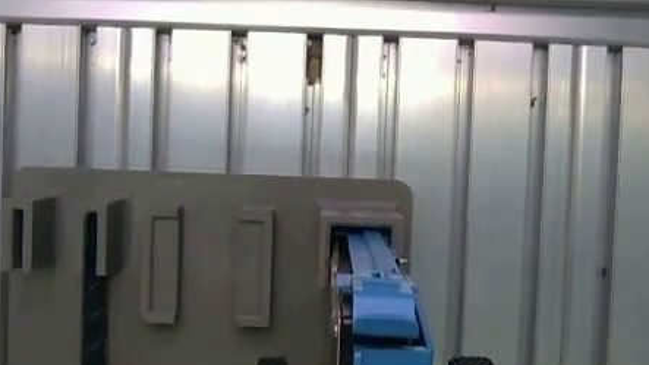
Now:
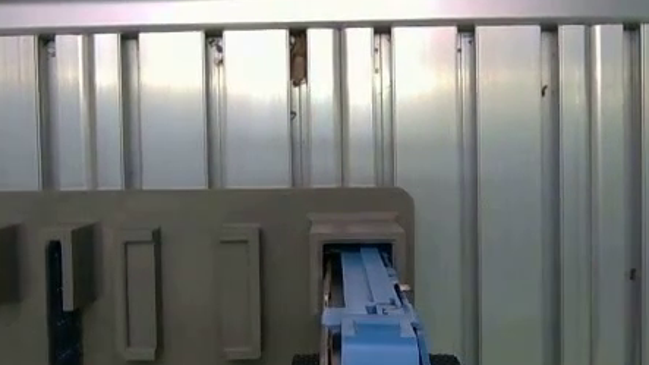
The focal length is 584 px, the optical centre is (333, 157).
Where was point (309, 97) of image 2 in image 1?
[322, 95]
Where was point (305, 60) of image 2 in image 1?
[320, 62]
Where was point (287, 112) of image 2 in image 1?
[301, 107]
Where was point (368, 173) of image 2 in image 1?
[371, 166]
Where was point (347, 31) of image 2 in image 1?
[360, 38]
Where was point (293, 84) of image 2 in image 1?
[308, 83]
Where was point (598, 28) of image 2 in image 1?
[584, 49]
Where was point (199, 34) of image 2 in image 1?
[227, 33]
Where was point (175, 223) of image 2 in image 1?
[198, 202]
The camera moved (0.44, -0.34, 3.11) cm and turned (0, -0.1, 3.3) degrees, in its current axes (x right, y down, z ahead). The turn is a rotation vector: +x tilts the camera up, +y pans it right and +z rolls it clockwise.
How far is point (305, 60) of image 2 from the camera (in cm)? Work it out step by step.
Same point in image 1: (320, 62)
Lens distortion: small
Corrected for the turn = (320, 62) rotated by (0, 0.1, -3.3) degrees = (316, 63)
Shift in x = 316 - 305 = 11 px
Pixels from centre = 316 - 333 = -17 px
Depth = (focal length × move right - pixels from centre × move ahead) / shift = (584 × 0.44 - (-17) × 3.11) / 11 = (256.96 - (-52.87)) / 11 = 309.83 / 11 = 28.2 cm
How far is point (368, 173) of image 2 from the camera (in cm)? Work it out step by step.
Same point in image 1: (371, 166)
Lens distortion: small
Corrected for the turn = (371, 166) rotated by (0, 0.1, -3.3) degrees = (372, 164)
Shift in y = 164 - 173 = -9 px, too small to triangulate
Estimated depth ≈ 27.8 cm
